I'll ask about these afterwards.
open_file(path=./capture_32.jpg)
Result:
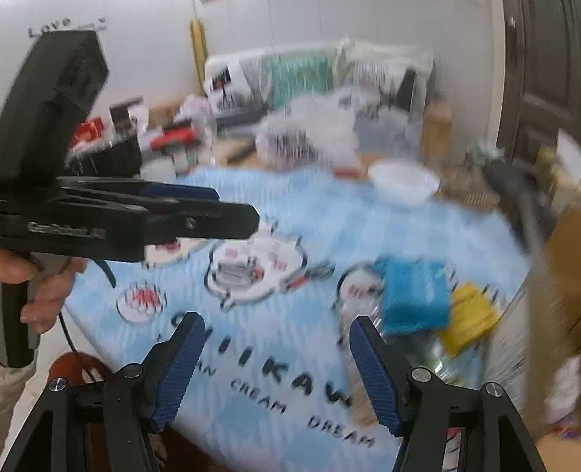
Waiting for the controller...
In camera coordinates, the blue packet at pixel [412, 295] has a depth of 24.3 centimetres.
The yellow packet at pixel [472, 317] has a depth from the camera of 24.9 centimetres.
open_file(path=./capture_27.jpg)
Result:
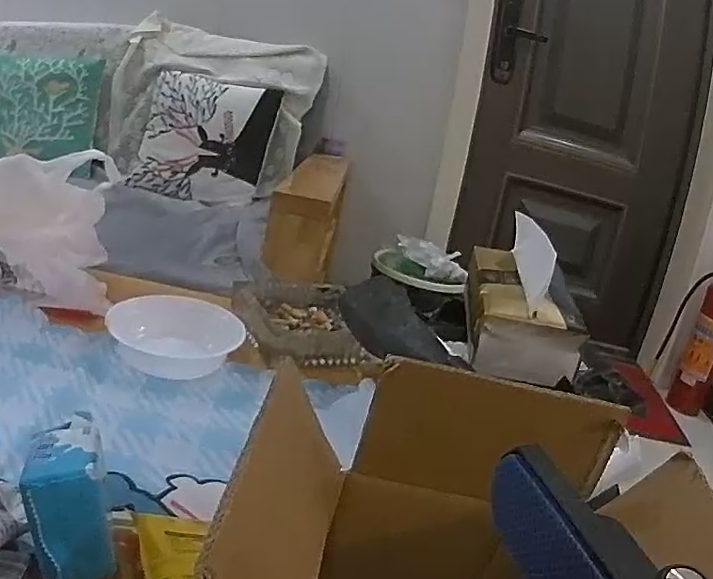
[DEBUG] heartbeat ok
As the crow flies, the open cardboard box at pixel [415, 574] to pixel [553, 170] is 197.8 centimetres.
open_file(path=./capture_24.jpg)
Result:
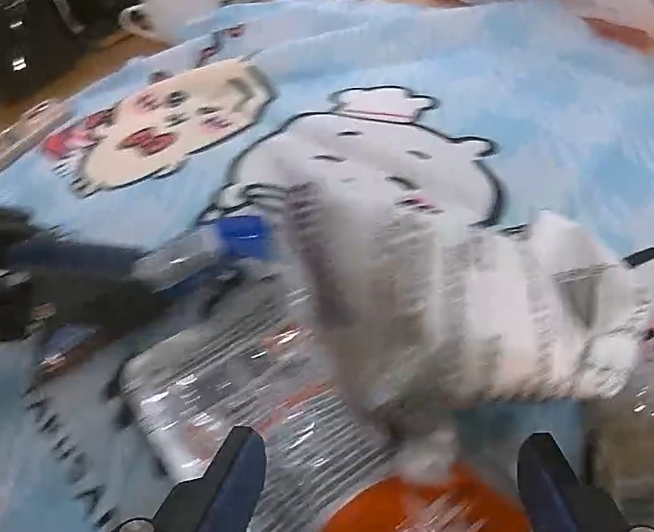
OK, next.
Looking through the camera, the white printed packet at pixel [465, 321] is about 9.0 centimetres away.
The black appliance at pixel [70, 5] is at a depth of 47.1 centimetres.
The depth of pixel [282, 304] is 17.4 centimetres.
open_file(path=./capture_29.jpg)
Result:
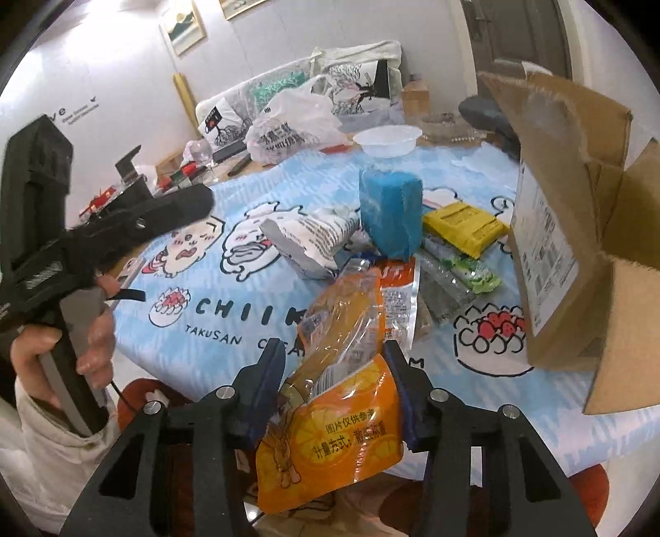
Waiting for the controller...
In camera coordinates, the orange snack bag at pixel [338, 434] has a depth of 8.1 centimetres.
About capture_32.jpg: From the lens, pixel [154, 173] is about 53.8 centimetres away.
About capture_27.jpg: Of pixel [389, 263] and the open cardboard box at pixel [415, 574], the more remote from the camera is pixel [389, 263].
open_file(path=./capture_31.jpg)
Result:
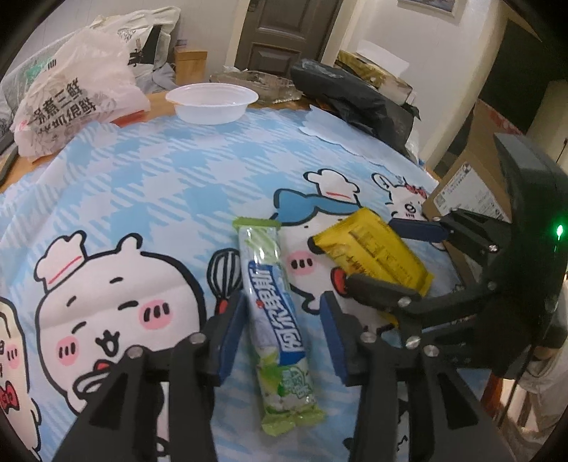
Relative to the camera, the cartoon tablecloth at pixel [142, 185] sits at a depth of 16.7 centimetres.
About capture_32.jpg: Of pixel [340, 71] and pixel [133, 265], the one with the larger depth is pixel [340, 71].
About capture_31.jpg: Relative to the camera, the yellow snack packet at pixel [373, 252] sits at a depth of 15.5 centimetres.
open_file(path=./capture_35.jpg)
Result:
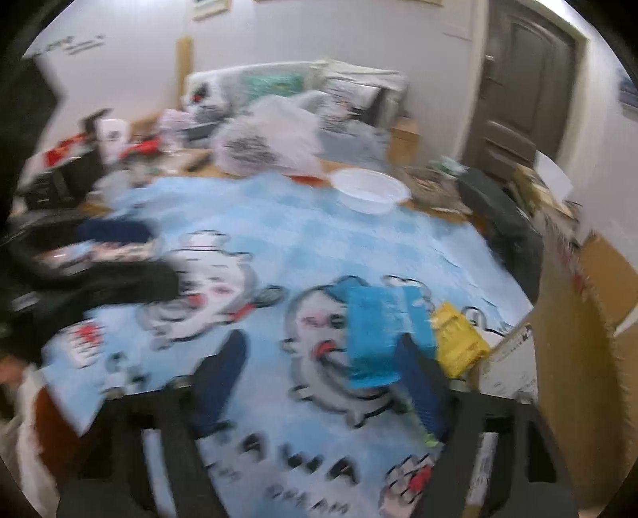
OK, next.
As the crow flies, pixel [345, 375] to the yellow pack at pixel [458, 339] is 11.9 centimetres.
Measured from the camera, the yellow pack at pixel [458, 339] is 21.0 centimetres away.
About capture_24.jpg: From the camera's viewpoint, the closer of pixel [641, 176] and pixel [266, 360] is pixel [266, 360].
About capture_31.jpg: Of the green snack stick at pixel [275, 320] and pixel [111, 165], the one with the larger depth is pixel [111, 165].
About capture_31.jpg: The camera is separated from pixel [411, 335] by 8.9 centimetres.
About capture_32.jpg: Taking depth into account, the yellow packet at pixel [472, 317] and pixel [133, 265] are 47.6 centimetres apart.
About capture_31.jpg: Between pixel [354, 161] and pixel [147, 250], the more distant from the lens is pixel [354, 161].
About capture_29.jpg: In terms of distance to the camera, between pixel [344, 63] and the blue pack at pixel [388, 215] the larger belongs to pixel [344, 63].
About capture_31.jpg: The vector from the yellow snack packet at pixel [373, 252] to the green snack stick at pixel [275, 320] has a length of 9.0 centimetres.
